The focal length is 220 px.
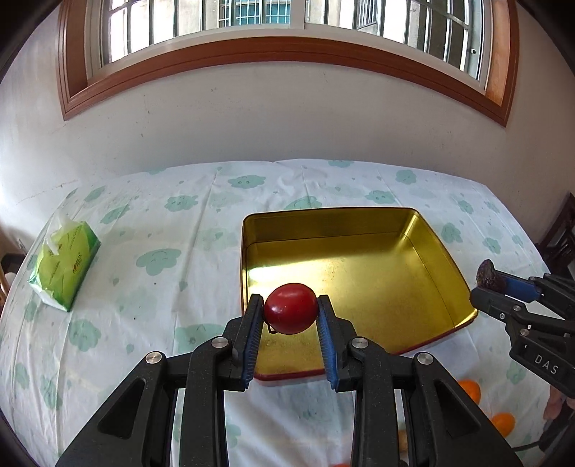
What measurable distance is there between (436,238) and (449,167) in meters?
0.573

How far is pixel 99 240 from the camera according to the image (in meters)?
0.278

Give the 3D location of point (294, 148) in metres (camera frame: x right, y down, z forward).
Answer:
(0.016, -0.255, 0.554)

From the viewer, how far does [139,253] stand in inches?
10.46

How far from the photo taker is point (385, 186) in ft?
1.318

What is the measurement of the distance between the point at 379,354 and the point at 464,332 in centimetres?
23.7

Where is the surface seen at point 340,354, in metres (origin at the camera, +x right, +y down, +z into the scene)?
(0.018, 0.039, 0.070)

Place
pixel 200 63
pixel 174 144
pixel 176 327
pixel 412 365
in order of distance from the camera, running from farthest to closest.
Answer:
pixel 174 144 > pixel 200 63 > pixel 176 327 > pixel 412 365

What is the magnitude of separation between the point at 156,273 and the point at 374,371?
27.1cm

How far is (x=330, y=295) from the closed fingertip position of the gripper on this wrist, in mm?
118

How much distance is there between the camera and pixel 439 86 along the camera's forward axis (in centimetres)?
39.2

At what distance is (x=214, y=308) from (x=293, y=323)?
0.142m

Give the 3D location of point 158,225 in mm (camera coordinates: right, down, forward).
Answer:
(-207, -29, 307)

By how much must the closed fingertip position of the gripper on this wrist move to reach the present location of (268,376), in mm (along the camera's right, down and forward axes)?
(-14, 58, 3)

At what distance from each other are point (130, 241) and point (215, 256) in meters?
0.154

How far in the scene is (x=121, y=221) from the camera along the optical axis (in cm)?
31.3

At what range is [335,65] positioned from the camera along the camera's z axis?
397 mm

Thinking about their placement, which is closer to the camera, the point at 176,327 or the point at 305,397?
the point at 305,397

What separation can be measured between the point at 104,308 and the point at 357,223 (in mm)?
350

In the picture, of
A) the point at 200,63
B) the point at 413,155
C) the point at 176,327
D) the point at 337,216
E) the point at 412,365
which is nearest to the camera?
the point at 412,365

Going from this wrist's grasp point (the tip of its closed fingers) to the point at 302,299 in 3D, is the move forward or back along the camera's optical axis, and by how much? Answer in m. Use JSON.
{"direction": "back", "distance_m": 0.022}

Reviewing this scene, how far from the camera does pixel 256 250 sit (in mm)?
275

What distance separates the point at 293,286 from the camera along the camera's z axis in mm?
115

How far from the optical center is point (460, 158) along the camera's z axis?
0.559 m

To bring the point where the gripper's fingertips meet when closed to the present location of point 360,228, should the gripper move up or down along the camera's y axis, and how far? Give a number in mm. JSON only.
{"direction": "up", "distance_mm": 54}

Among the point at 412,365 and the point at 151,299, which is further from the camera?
the point at 151,299

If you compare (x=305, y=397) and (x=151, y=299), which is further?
(x=151, y=299)
